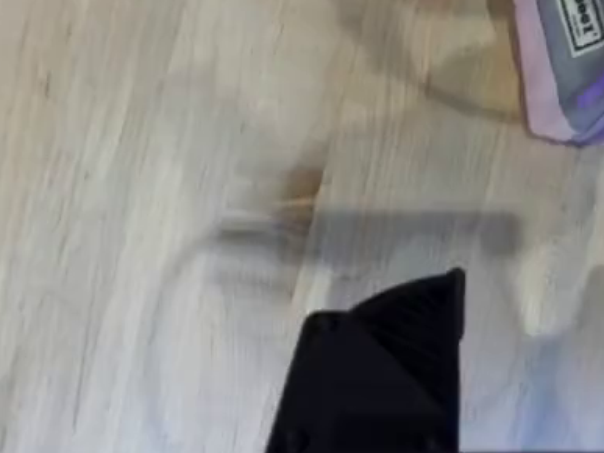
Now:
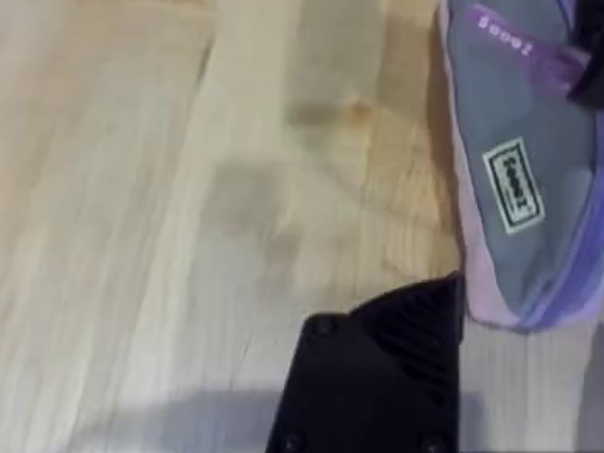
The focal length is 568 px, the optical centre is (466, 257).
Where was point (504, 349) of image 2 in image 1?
[477, 143]
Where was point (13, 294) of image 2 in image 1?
[69, 25]
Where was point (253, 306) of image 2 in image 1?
[264, 69]
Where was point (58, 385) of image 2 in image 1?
[106, 106]
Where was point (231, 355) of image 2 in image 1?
[243, 107]
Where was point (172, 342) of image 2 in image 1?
[196, 88]
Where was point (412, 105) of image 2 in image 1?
out of view
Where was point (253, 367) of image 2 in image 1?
[260, 120]
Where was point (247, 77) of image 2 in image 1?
out of view
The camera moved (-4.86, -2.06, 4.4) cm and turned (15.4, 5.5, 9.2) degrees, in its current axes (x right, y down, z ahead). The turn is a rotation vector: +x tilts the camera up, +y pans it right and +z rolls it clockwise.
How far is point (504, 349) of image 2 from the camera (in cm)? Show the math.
In image 1: (477, 143)
Lens distortion: small
Corrected for the turn = (477, 143) rotated by (-15.4, -5.5, -9.2) degrees = (417, 301)
Parallax in x = 417 − 504 = -87 px
Pixels from centre = 417 − 466 = -49 px
Depth = (focal length × move right − pixels from centre × move ahead) ÷ parallax = (568 × (-4.86) − (-49) × 4.4) ÷ (-87) = (-2760.48 − (-215.6)) ÷ (-87) = -2544.88 ÷ (-87) = 29.3 cm
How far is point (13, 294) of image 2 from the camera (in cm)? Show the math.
In image 1: (69, 25)
Lens distortion: small
Corrected for the turn = (69, 25) rotated by (-15.4, -5.5, -9.2) degrees = (-13, 248)
Parallax in y = 248 − 294 = -46 px
Pixels from centre = 248 − 257 = -9 px
Depth = (focal length × move down − pixels from centre × move ahead) ÷ parallax = (568 × (-2.06) − (-9) × 4.4) ÷ (-46) = (-1170.08 − (-39.6)) ÷ (-46) = -1130.48 ÷ (-46) = 24.6 cm
